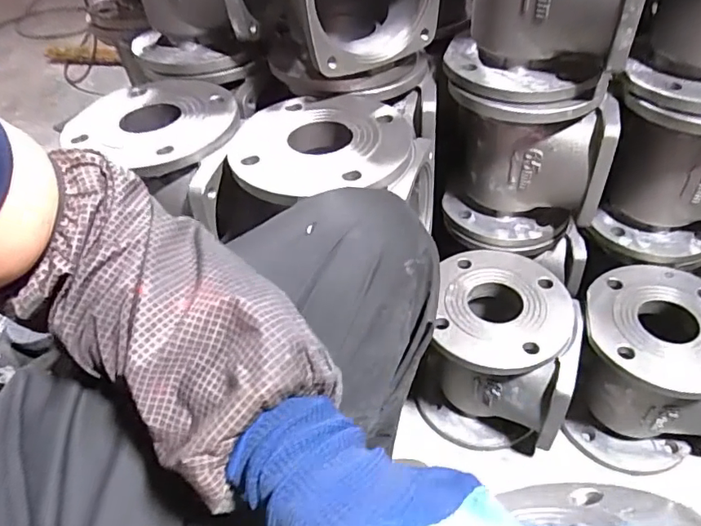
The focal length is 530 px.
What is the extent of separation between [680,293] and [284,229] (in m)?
0.492

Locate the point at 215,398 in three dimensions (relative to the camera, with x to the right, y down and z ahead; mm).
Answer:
(-62, 63, 247)

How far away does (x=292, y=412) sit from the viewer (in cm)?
23.8

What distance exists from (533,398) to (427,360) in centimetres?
22.7

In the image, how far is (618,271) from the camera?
62.7 centimetres

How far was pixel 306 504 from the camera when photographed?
0.682 feet

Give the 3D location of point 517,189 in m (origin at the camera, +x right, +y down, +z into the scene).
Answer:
(0.206, -0.090, 0.633)

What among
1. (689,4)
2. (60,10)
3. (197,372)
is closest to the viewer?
(197,372)

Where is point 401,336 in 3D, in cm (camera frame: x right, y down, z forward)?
(3.6, 5.0, 35.8)

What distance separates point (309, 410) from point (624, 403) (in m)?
0.510

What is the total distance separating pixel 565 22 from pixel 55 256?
469 mm

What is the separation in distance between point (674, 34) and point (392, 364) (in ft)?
1.502

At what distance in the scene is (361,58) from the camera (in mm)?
542

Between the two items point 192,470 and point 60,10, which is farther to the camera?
point 60,10

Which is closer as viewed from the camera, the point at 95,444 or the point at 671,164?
the point at 95,444

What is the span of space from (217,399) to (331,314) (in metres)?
0.108

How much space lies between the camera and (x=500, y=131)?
0.591 metres

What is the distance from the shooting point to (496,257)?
26.11 inches

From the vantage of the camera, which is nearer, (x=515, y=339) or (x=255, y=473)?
(x=255, y=473)

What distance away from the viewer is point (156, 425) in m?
0.261

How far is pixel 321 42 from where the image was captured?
1.734ft

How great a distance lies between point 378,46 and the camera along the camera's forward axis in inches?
21.74

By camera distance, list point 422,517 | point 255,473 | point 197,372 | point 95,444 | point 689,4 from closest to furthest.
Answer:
point 422,517
point 255,473
point 197,372
point 95,444
point 689,4
